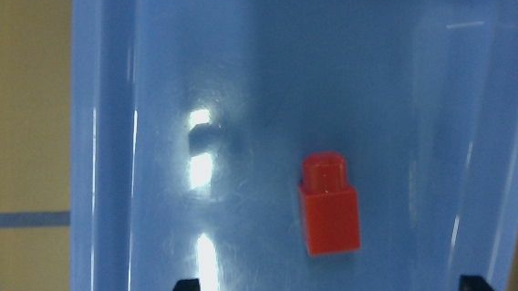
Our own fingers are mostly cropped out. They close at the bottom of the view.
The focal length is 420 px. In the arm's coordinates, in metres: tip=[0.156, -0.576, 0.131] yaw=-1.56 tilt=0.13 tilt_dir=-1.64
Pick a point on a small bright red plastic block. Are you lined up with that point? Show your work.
Small bright red plastic block: at (330, 216)
Going straight down, the gripper lands at: (288, 195)
Offset right in the picture ≈ 0.021 m
Offset up in the picture ≈ -0.004 m
Picture right, in the arm's axes = (cos(yaw), sin(yaw)) = (cos(-1.56), sin(-1.56)) = (0.011, -1.000)
Picture up, in the arm's axes = (-sin(yaw), cos(yaw)) = (1.000, 0.011)
Move = offset right * picture right + offset up * picture up = 0.021 * (0.011, -1.000) + (-0.004) * (1.000, 0.011) = (-0.004, -0.021) m
Goal = tip + move = (0.156, -0.576) + (-0.004, -0.021) = (0.152, -0.597) m
Distance to move = sqrt((-0.004)^2 + (-0.021)^2) = 0.021 m
Lined up (within 0.02 m)? 0.021 >= 0.02, so no
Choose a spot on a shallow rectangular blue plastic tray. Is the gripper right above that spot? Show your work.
Shallow rectangular blue plastic tray: at (228, 50)
Going straight down, the gripper lands at: (288, 195)
Offset right in the picture ≈ -0.036 m
Offset up in the picture ≈ 0.098 m
Picture right, in the arm's axes = (cos(yaw), sin(yaw)) = (cos(-1.56), sin(-1.56)) = (0.011, -1.000)
Picture up, in the arm's axes = (-sin(yaw), cos(yaw)) = (1.000, 0.011)
Move = offset right * picture right + offset up * picture up = -0.036 * (0.011, -1.000) + 0.098 * (1.000, 0.011) = (0.098, 0.037) m
Goal = tip + move = (0.156, -0.576) + (0.098, 0.037) = (0.254, -0.539) m
Distance to move = sqrt(0.098^2 + 0.037^2) = 0.105 m
Lined up (within 0.02 m)? 0.105 >= 0.02, so no
